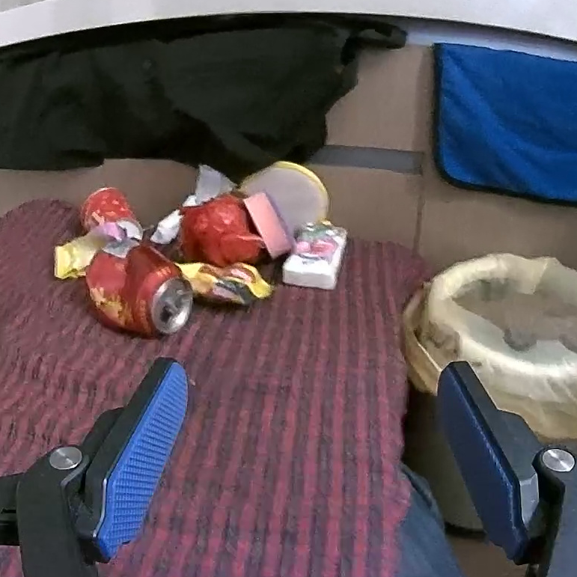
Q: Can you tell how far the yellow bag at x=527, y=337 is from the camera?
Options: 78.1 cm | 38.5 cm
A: 38.5 cm
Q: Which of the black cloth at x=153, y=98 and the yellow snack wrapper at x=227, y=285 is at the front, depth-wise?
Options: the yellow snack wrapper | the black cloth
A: the yellow snack wrapper
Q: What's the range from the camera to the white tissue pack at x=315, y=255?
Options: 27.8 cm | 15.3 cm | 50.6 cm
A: 50.6 cm
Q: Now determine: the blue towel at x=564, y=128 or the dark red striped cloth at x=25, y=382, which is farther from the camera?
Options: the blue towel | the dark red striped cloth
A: the blue towel
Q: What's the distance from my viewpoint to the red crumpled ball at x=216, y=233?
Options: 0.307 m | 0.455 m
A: 0.455 m
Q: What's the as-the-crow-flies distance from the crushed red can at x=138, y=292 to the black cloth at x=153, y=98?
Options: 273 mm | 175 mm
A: 273 mm
